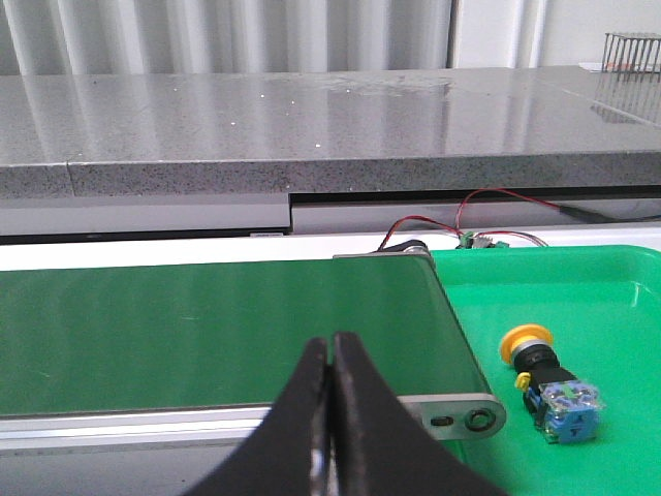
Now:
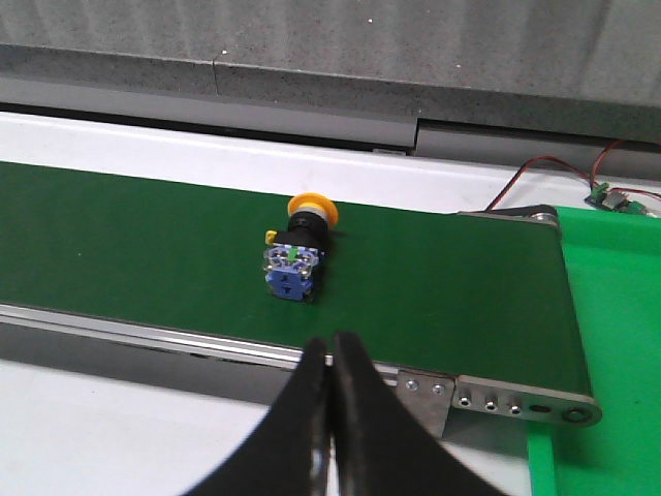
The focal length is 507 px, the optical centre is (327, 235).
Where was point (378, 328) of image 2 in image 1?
[255, 371]
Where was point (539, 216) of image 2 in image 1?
[411, 249]
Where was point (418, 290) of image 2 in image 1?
[298, 329]
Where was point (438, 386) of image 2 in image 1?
hidden
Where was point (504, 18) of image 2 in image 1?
[355, 113]
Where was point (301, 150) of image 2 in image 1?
[173, 244]
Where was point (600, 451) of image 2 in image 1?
[522, 471]
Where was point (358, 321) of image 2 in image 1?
[232, 369]
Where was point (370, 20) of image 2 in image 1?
[232, 123]
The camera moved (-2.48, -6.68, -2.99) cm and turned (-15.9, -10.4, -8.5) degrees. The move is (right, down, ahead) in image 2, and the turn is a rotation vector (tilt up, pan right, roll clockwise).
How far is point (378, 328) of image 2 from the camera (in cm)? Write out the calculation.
Same point in image 1: (255, 371)
Lens distortion: small
Without the rotation = (255, 371) rotated by (15.9, 10.4, 8.5) degrees = (340, 222)
Shift in y = 222 - 328 = -106 px
Pixels from centre = 222 - 235 = -13 px
Depth = (focal length × move down - pixels from centre × move ahead) / shift = (507 × (-6.68) - (-13) × (-2.99)) / (-106) = (-3386.76 - 38.87) / (-106) = -3425.63 / (-106) = 32.3 cm
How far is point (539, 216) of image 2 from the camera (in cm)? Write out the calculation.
Same point in image 1: (411, 249)
Lens distortion: small
Without the rotation = (411, 249) rotated by (15.9, 10.4, 8.5) degrees = (521, 124)
Shift in y = 124 - 216 = -92 px
Pixels from centre = 124 - 235 = -111 px
Depth = (focal length × move down - pixels from centre × move ahead) / shift = (507 × (-6.68) - (-111) × (-2.99)) / (-92) = (-3386.76 - 331.89) / (-92) = -3718.65 / (-92) = 40.4 cm
